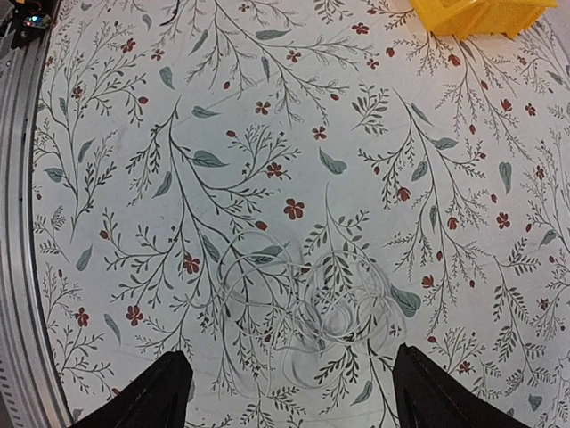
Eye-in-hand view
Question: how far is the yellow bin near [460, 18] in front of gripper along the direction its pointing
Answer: Estimated 216 millimeters.

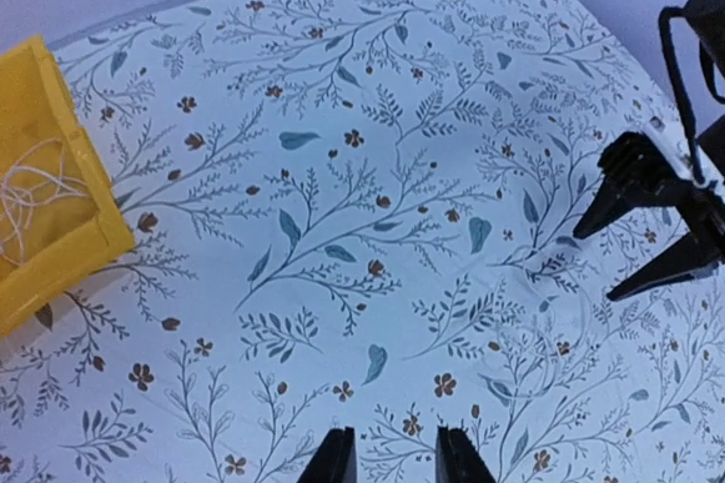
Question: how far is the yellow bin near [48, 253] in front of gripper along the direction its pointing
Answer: Estimated 104 millimeters.

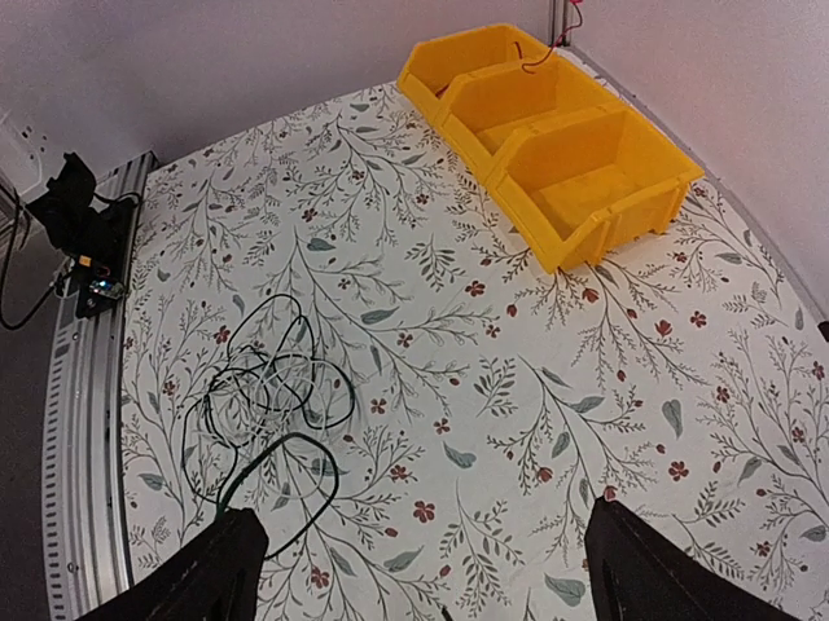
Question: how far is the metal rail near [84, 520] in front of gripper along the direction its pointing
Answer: Estimated 136 millimeters.

